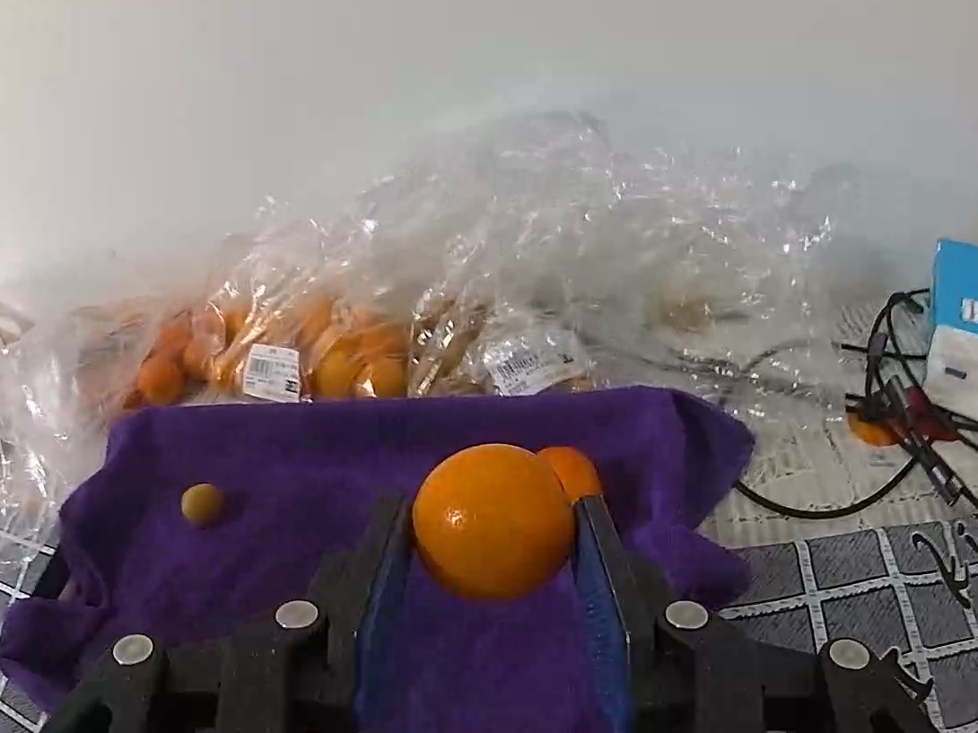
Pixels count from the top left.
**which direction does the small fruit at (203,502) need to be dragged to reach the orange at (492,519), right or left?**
right

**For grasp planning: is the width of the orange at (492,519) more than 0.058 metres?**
no

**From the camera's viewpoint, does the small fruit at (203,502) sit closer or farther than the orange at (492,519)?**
farther

